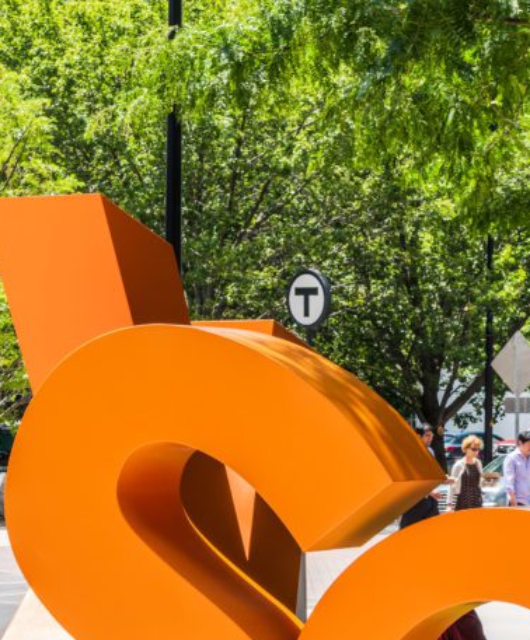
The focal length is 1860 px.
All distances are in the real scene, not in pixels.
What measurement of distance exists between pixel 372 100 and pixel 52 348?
7.51 feet

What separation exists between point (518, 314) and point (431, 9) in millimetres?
30738

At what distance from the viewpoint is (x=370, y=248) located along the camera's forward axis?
125 feet

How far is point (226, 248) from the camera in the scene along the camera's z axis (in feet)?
108

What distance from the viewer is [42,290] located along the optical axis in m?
8.67

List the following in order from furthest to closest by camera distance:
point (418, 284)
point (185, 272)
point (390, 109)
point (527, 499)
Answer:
point (418, 284) → point (185, 272) → point (527, 499) → point (390, 109)

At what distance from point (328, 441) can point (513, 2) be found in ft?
11.5

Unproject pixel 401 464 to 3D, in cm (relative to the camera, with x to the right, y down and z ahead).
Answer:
(54, 57, 727)

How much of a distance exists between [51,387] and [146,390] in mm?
485

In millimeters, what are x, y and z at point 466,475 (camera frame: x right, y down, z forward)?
(2576, 1993, 23728)

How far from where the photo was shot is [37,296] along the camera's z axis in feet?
28.5

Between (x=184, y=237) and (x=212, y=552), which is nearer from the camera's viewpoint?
(x=212, y=552)

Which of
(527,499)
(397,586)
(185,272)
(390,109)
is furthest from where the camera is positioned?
(185,272)

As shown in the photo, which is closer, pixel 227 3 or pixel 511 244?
pixel 227 3

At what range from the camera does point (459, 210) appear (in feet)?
40.5

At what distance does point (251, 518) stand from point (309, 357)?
4.49ft

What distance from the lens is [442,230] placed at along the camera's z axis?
37644 mm

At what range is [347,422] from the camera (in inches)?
289

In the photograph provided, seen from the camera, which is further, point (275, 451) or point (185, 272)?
point (185, 272)

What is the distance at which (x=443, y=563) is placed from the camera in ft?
23.7

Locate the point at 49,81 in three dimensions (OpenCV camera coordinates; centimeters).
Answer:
(-408, -452, 3568)

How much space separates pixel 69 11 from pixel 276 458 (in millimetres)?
31874

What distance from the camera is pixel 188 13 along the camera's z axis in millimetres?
23836
